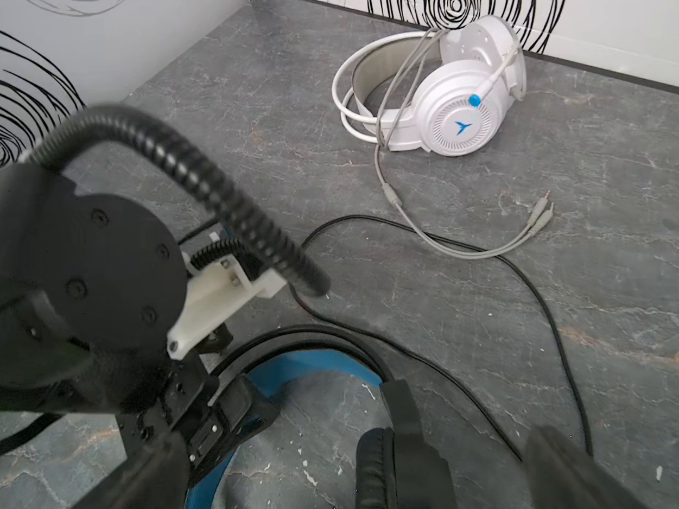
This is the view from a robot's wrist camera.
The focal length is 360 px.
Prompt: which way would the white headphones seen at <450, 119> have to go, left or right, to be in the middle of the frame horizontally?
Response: left

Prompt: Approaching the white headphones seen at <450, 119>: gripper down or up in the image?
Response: up

